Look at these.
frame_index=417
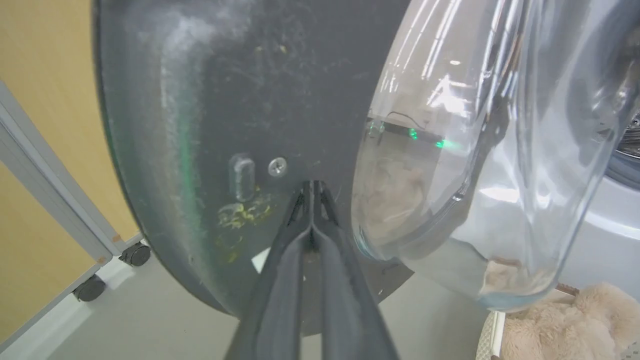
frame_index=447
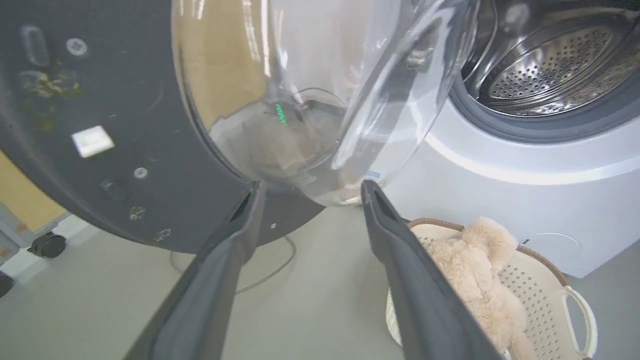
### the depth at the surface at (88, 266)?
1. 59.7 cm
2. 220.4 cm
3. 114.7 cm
1

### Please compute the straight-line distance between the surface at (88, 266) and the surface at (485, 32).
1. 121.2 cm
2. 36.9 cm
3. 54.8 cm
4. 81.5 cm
1

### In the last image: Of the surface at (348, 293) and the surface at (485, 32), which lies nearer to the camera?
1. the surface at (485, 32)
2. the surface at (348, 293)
2

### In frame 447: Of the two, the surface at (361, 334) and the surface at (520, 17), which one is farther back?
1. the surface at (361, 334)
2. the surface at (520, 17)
2

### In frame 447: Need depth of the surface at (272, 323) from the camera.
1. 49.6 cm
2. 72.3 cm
1

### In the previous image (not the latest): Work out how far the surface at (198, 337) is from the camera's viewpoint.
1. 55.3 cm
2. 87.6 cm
1

